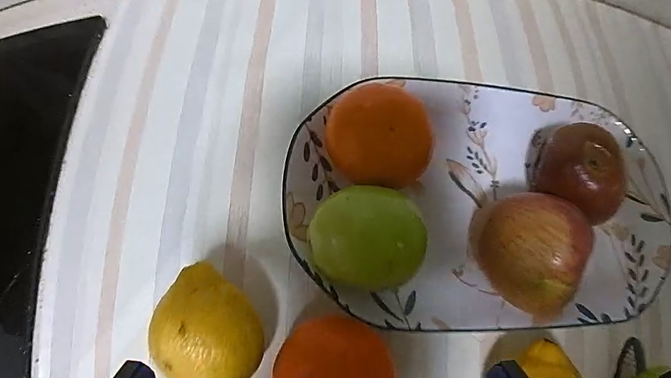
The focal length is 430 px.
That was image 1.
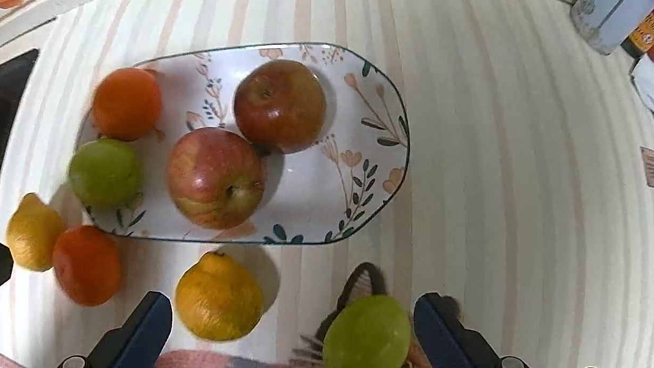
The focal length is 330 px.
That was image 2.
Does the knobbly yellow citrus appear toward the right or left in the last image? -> Left
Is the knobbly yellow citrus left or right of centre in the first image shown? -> Right
